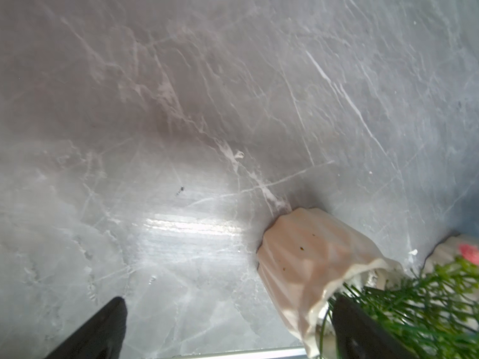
[INFO] hand lateral shift for the white ribbed pot at pixel <312, 253>: 56 mm right
[INFO] depth reading for the white ribbed pot at pixel <312, 253>: 147 mm
